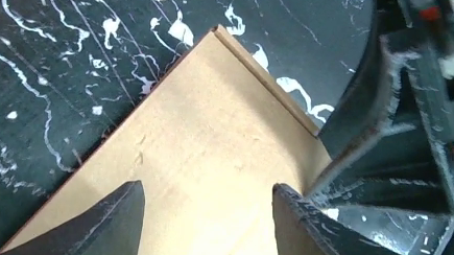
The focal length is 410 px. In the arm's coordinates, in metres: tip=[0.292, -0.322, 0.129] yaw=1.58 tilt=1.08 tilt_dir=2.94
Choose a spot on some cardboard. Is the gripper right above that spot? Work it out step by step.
Cardboard: at (217, 134)
Where the gripper would land: (159, 196)
Offset right in the picture ≈ 0.032 m
Offset up in the picture ≈ 0.035 m
Picture right, in the arm's axes = (cos(yaw), sin(yaw)) = (cos(1.58), sin(1.58)) = (-0.009, 1.000)
Picture up, in the arm's axes = (-sin(yaw), cos(yaw)) = (-1.000, -0.009)
Move = offset right * picture right + offset up * picture up = 0.032 * (-0.009, 1.000) + 0.035 * (-1.000, -0.009) = (-0.035, 0.032) m
Goal = tip + move = (0.292, -0.322) + (-0.035, 0.032) = (0.257, -0.290) m
Length of the move = sqrt((-0.035)^2 + 0.032^2) = 0.047 m
Lined up (within 0.02 m)? 0.047 >= 0.02, so no
